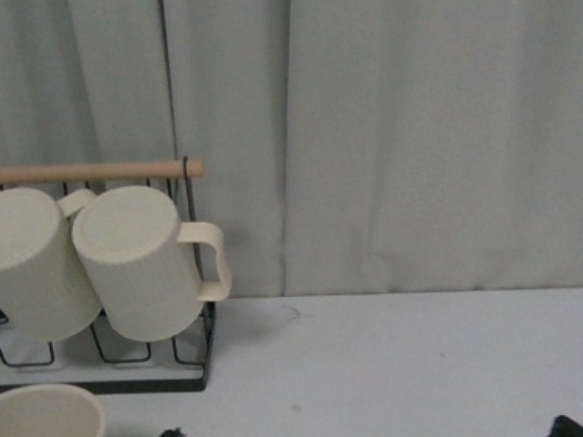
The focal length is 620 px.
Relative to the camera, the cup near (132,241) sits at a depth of 422 millimeters.
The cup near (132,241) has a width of 97 millimeters.
